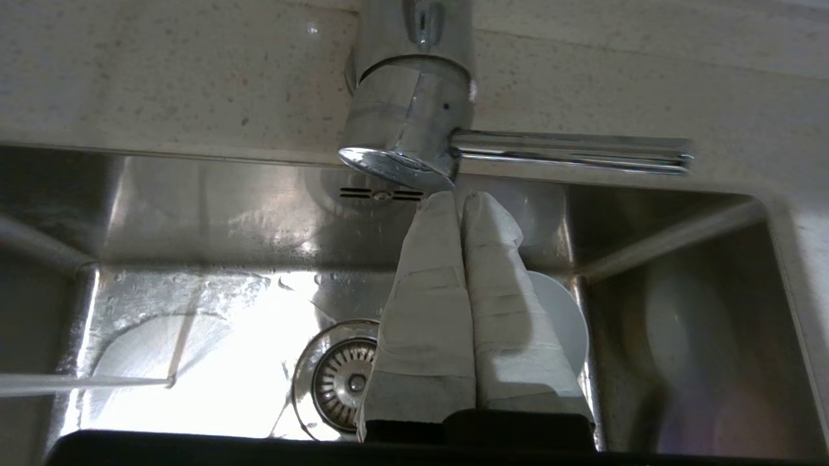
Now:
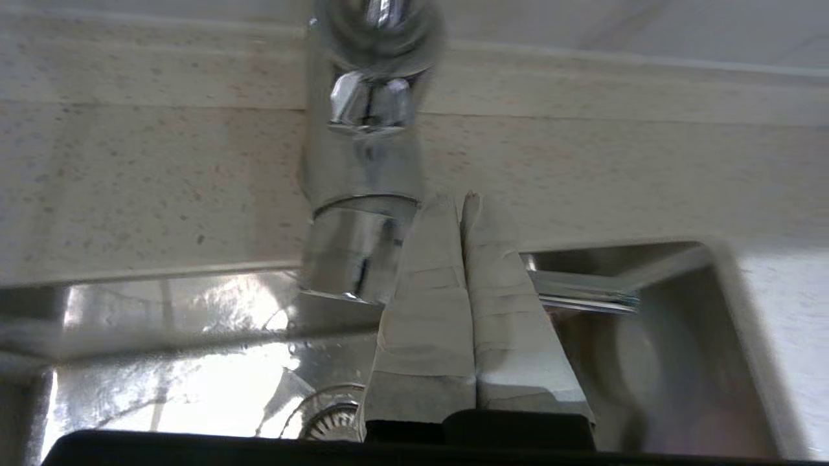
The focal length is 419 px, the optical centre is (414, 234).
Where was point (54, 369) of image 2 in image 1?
[97, 268]
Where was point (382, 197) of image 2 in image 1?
[434, 60]
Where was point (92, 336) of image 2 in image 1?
[134, 233]
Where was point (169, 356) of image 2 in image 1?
[201, 269]
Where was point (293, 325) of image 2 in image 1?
[321, 252]
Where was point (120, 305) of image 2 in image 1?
[162, 195]
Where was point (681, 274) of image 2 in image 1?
[727, 231]
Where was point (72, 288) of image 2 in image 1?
[121, 161]
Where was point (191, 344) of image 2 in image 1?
[223, 259]
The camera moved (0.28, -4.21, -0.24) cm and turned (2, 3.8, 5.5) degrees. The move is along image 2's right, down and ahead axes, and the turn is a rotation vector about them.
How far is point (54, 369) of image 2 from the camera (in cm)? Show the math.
In image 1: (97, 268)
Lens distortion: small
With the camera's turn undone = (97, 268) rotated by (-2, -3.8, -5.5) degrees = (55, 319)
Shift in y = 319 − 369 = -50 px
Pixels from centre = 319 − 234 = 85 px
Depth = (focal length × move down − pixels from centre × move ahead) / shift = (419 × (-4.21) − 85 × (-0.24)) / (-50) = (-1763.99 − (-20.4)) / (-50) = -1743.59 / (-50) = 34.9 cm
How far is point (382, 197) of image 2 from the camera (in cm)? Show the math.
In image 1: (434, 60)
Lens distortion: small
With the camera's turn undone = (434, 60) rotated by (-2, -3.8, -5.5) degrees = (390, 77)
Shift in y = 77 − 197 = -120 px
Pixels from centre = 77 − 234 = -157 px
Depth = (focal length × move down − pixels from centre × move ahead) / shift = (419 × (-4.21) − (-157) × (-0.24)) / (-120) = (-1763.99 − 37.68) / (-120) = -1801.67 / (-120) = 15.0 cm
